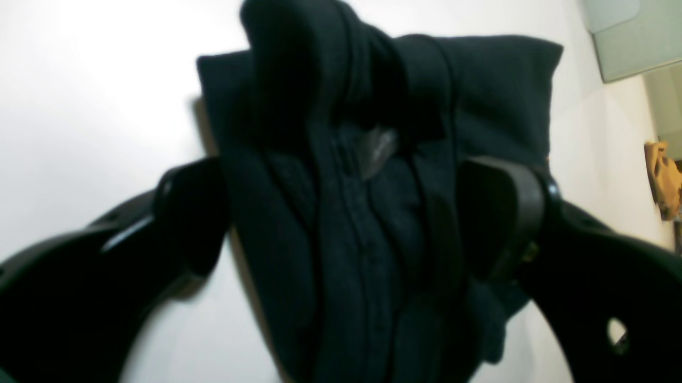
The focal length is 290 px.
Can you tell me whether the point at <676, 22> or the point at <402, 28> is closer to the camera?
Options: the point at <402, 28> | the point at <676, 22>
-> the point at <402, 28>
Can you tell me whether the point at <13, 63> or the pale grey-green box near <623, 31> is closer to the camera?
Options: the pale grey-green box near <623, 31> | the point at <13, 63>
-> the point at <13, 63>
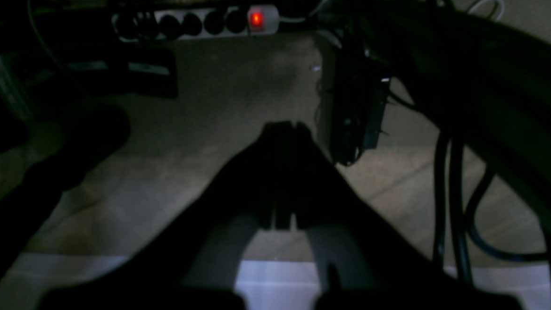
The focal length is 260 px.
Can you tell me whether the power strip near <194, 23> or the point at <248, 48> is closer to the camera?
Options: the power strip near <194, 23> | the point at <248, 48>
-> the power strip near <194, 23>
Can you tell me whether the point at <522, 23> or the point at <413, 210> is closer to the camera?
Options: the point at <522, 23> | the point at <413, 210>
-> the point at <522, 23>
